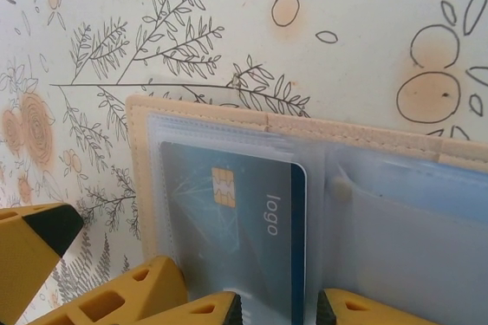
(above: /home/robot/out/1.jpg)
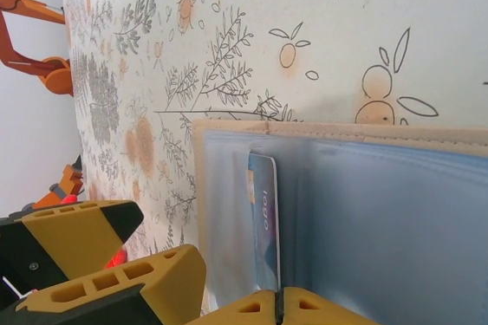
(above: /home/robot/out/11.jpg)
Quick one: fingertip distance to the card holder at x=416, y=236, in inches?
1.6
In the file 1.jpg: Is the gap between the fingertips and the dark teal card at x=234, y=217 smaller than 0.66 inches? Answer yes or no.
No.
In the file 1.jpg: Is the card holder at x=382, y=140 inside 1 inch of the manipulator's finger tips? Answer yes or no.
No.
